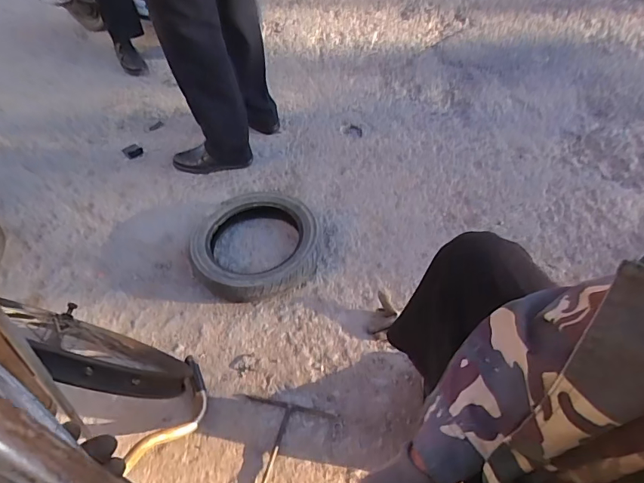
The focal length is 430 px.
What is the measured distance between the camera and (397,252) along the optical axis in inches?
48.82

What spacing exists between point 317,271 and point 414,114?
36.75 inches

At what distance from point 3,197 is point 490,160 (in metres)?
1.685

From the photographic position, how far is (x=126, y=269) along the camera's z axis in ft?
3.998

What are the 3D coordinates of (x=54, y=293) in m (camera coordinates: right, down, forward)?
(-0.740, 0.145, 1.191)

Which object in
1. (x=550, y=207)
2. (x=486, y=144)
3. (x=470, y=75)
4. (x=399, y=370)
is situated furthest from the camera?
(x=470, y=75)

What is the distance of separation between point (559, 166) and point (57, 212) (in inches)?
67.66

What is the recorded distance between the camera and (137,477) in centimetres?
86.0

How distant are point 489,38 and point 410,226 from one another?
5.776ft

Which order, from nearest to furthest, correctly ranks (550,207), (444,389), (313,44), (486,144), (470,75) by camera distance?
(444,389), (550,207), (486,144), (470,75), (313,44)

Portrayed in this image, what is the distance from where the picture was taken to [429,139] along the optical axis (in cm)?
164.6

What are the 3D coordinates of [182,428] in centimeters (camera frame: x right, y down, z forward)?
(-27.8, 37.2, 85.6)

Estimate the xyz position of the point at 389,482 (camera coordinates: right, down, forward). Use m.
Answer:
(0.072, 0.256, 0.456)

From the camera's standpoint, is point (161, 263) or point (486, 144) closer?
point (161, 263)

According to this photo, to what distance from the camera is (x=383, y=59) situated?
2.183 meters

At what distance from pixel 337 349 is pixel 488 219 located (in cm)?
66.0

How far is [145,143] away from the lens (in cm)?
167.2

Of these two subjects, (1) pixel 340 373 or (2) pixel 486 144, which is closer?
(1) pixel 340 373

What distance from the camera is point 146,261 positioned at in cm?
123.3

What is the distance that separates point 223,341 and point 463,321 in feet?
2.026

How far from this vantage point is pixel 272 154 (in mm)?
1584

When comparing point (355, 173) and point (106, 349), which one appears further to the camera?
point (355, 173)

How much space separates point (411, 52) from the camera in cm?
228.9
